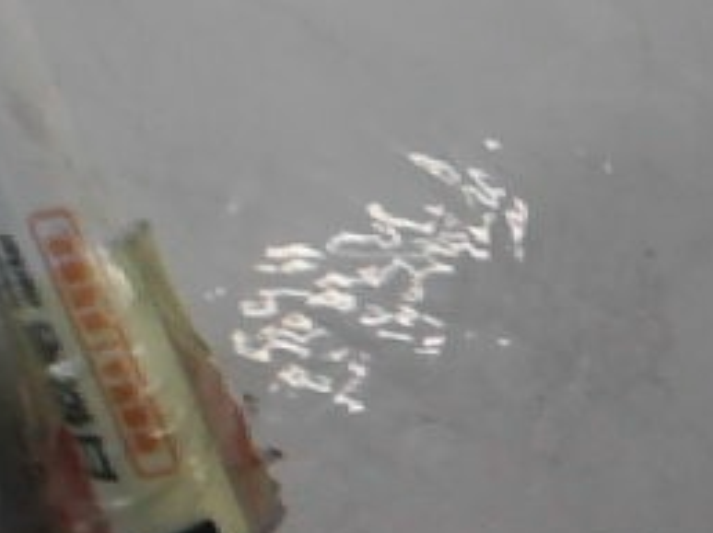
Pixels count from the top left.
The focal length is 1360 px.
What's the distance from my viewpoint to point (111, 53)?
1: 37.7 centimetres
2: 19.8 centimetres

2

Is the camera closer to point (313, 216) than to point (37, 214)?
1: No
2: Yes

1

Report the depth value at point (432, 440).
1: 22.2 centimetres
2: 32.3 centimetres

1

